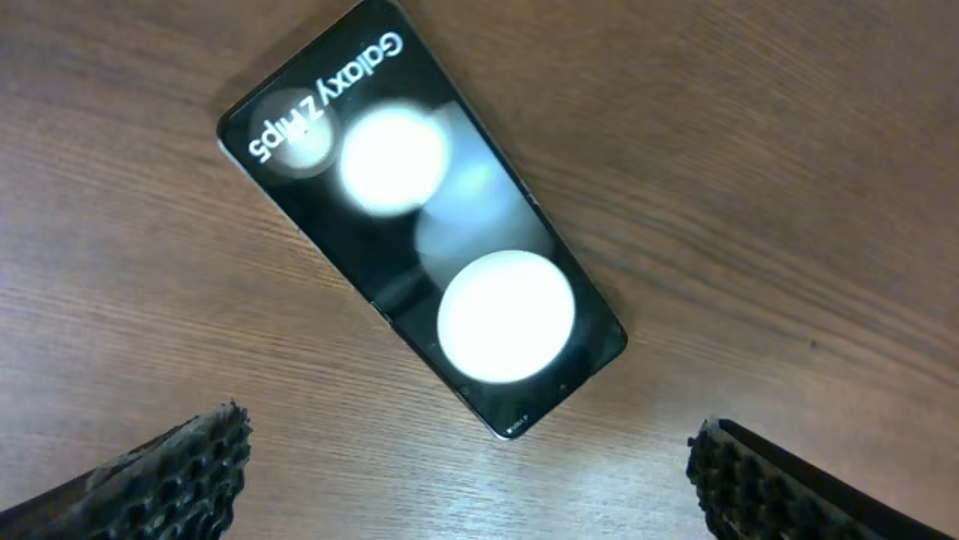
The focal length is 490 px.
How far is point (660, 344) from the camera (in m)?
0.22
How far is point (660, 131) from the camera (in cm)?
19.4
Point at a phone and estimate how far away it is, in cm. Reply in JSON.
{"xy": [361, 143], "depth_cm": 16.2}
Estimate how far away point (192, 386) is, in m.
0.18
